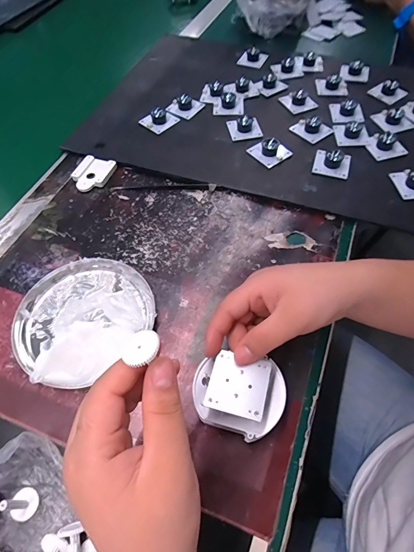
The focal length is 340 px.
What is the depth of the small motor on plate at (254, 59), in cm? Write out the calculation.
Endpoints: (242, 54), (262, 65)
Physical size ≈ 4.0 cm
Apparent size = √((262 − 242)² + (65 − 54)²) = 23 px
Depth = focal length × physical size ÷ apparent size = 340 × 4.0 ÷ 23 = 59.1 cm
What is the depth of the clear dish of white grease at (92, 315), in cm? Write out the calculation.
Endpoints: (26, 374), (135, 270)
Physical size ≈ 14.1 cm
Apparent size = √((135 − 26)² + (374 − 270)²) = 151 px
Depth = focal length × physical size ÷ apparent size = 340 × 14.1 ÷ 151 = 31.7 cm
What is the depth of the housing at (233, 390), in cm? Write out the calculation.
Endpoints: (192, 396), (286, 396)
Physical size ≈ 7.2 cm
Apparent size = 286 − 192 = 94 px
Depth = focal length × physical size ÷ apparent size = 340 × 7.2 ÷ 94 = 26.0 cm
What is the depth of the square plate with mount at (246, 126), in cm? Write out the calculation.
Endpoints: (229, 134), (258, 124)
Physical size ≈ 4.2 cm
Apparent size = √((258 − 229)² + (134 − 124)²) = 31 px
Depth = focal length × physical size ÷ apparent size = 340 × 4.2 ÷ 31 = 46.1 cm
